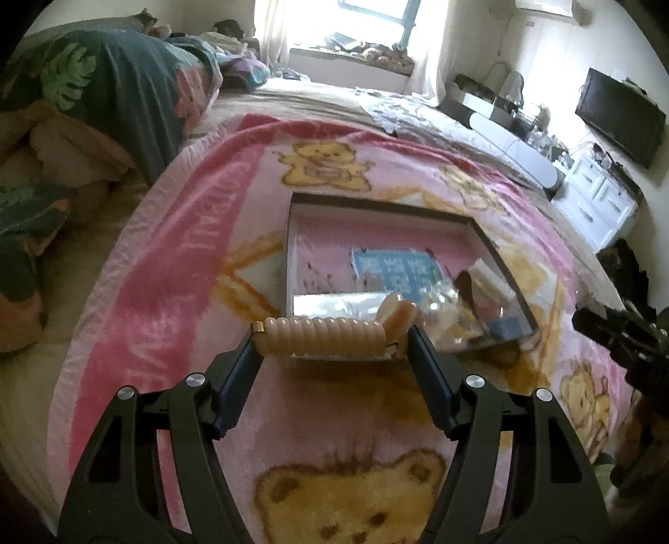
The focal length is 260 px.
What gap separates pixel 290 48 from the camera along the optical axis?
1.859 metres

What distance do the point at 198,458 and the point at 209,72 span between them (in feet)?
1.903

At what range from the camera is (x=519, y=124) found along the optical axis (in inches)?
64.01

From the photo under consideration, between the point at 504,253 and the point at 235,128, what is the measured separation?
2.037ft

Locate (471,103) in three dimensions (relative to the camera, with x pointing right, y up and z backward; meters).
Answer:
(1.338, 1.587, -1.868)

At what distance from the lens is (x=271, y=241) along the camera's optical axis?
1.027ft

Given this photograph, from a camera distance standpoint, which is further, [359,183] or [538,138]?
[538,138]

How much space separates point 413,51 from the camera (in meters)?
2.002

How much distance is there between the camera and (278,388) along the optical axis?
0.193 metres

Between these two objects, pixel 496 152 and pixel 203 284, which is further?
pixel 496 152

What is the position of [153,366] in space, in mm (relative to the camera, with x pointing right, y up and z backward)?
(-162, -89, -176)

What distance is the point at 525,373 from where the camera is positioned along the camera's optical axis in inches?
9.39

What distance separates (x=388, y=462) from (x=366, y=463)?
18 millimetres

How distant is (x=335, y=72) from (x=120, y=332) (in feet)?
9.297

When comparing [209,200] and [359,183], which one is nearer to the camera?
[209,200]

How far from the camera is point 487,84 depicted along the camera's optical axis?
2064 mm

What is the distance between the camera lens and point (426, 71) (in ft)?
6.633
